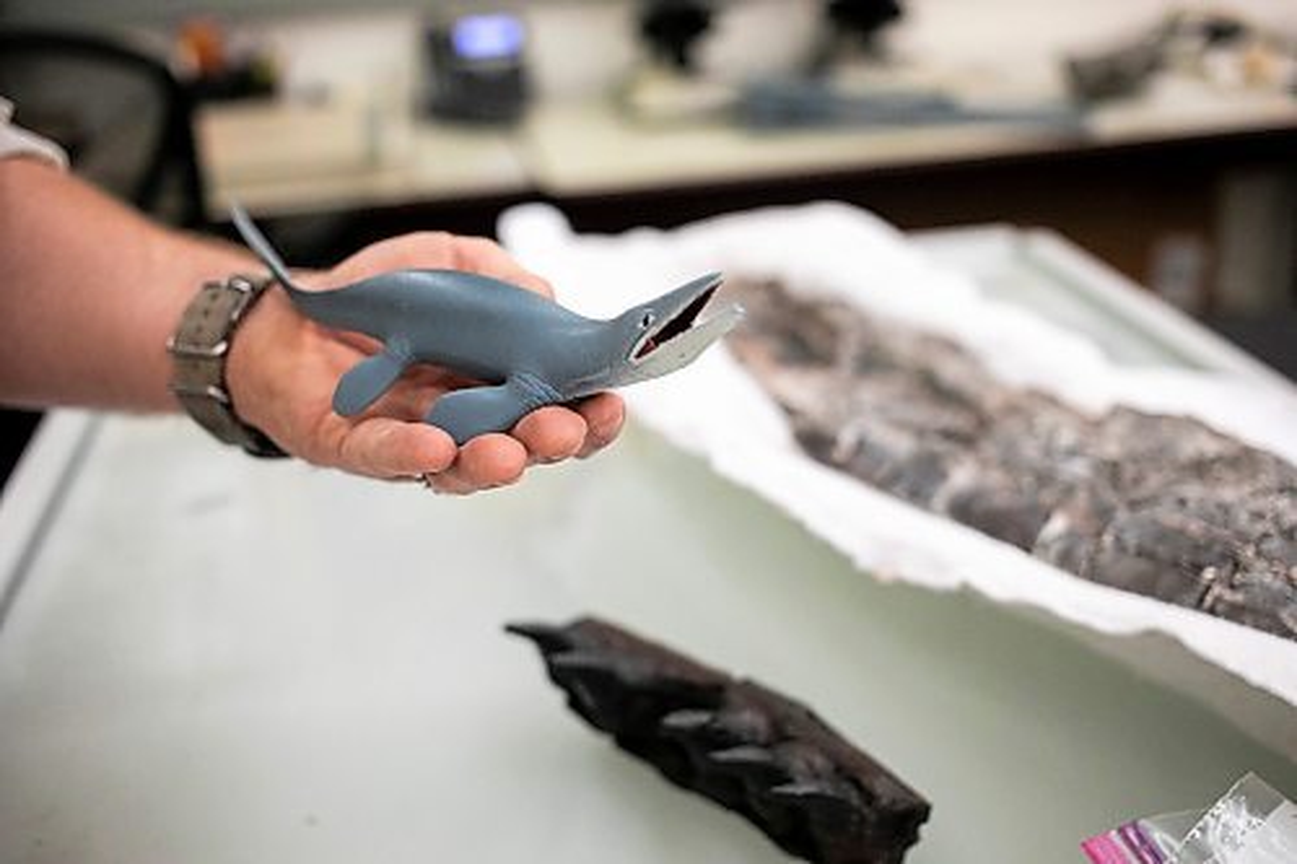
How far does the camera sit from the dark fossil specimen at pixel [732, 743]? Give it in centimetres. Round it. Approximately 63 centimetres.
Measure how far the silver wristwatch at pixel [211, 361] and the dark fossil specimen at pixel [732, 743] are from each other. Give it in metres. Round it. I'd say 0.25 metres.
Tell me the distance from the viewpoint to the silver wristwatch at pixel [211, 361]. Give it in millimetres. The depth is 700 millimetres.
